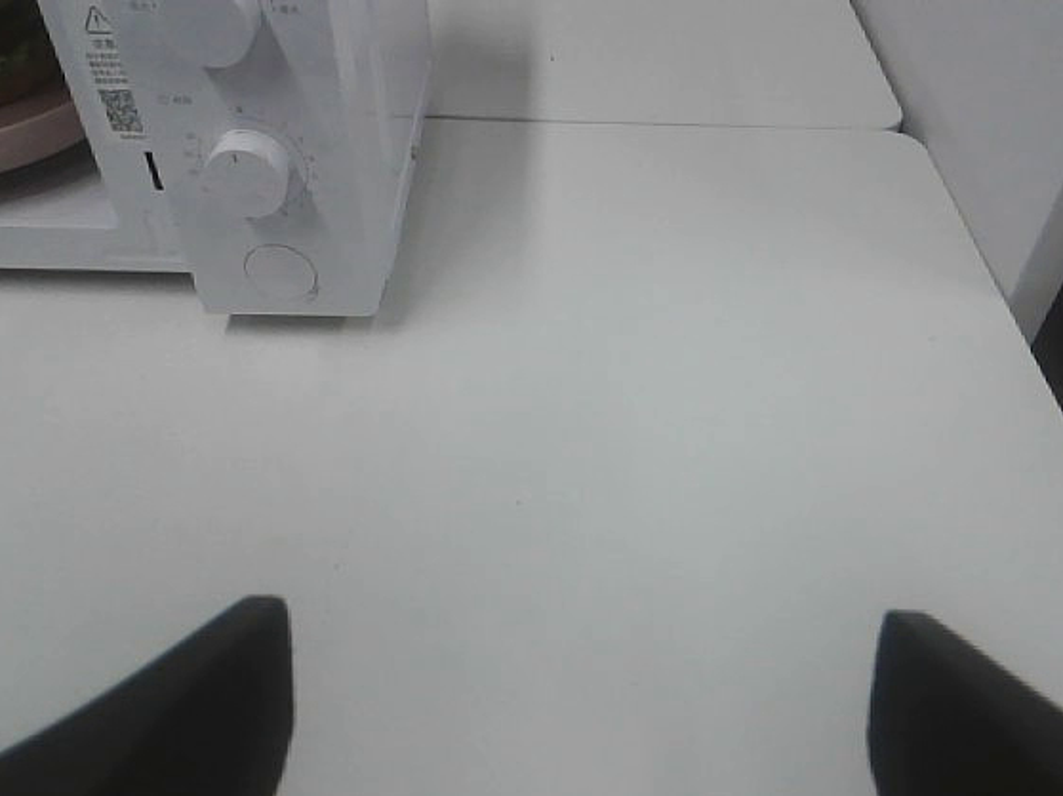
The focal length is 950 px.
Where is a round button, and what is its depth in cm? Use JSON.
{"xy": [214, 33], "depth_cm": 38.8}
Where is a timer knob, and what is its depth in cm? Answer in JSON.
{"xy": [246, 172], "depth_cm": 43.2}
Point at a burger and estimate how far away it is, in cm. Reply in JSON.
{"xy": [18, 56], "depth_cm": 54.2}
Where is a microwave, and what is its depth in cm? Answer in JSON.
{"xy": [218, 141], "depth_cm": 43.8}
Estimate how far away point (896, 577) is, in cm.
42.7
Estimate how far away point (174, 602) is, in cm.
40.4
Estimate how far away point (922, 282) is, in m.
0.579
